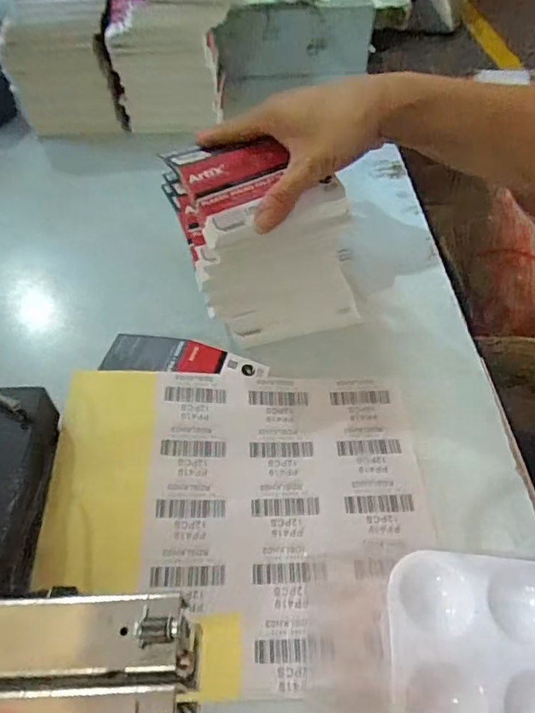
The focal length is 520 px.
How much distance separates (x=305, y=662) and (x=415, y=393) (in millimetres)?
194

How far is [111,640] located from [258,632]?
0.127m

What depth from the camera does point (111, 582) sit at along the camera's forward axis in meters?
0.304

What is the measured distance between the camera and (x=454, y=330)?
0.425 meters

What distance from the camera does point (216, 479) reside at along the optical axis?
346 mm

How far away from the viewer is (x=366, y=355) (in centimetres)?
41.4

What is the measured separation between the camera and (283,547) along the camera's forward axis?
0.322 m

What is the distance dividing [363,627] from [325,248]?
24.5 centimetres

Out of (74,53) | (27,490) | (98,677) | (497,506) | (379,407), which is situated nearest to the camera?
(98,677)

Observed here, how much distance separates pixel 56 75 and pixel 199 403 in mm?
431

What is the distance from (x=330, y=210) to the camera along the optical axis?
1.198 feet

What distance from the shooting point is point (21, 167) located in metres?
0.572

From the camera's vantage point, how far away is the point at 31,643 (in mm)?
192

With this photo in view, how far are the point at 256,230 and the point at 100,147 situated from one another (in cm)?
37.0

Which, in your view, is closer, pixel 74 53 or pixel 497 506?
pixel 497 506

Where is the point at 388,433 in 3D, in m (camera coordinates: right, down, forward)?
(0.085, 0.054, 0.371)

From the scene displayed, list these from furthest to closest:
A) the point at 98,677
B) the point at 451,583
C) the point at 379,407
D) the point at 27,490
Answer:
the point at 379,407
the point at 27,490
the point at 451,583
the point at 98,677

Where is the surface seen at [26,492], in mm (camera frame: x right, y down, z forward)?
(-136, 77, 296)

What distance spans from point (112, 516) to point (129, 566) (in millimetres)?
32

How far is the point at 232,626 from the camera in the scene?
0.295m

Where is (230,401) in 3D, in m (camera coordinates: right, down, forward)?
(-0.027, 0.032, 0.379)

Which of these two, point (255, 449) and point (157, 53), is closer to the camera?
point (255, 449)

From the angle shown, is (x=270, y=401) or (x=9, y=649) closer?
(x=9, y=649)
